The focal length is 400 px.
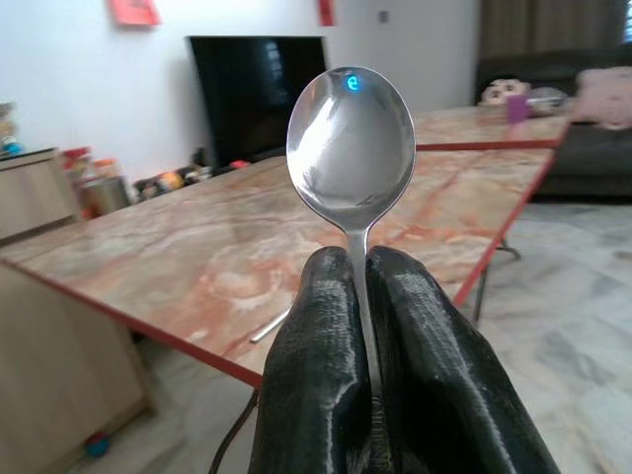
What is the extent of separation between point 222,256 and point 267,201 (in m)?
0.27

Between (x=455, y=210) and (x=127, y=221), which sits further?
(x=127, y=221)

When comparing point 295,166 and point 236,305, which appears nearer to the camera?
point 295,166

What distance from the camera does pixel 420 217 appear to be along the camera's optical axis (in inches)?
23.14

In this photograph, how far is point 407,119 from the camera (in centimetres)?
12.4

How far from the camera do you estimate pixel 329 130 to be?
0.13 m

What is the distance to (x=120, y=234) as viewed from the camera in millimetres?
771

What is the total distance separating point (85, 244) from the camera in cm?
75.0

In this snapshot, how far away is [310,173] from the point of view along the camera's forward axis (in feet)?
0.41

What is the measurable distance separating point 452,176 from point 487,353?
0.77 meters

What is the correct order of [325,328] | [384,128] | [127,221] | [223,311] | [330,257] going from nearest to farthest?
[325,328]
[330,257]
[384,128]
[223,311]
[127,221]

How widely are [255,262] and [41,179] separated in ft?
2.43

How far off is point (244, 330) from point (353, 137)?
29.0cm

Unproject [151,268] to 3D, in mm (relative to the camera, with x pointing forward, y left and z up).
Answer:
(565, 233, -48)

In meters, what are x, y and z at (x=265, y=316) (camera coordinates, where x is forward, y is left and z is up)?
(0.396, 0.051, -0.082)

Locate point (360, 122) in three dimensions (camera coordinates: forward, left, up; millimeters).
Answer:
(125, -14, 35)

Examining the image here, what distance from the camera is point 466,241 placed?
1.592 feet

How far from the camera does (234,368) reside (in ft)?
1.10

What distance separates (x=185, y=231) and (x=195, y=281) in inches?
9.60

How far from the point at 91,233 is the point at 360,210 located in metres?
0.83

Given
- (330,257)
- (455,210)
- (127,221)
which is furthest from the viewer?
(127,221)

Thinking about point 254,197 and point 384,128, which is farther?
point 254,197

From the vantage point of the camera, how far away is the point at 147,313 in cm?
43.9
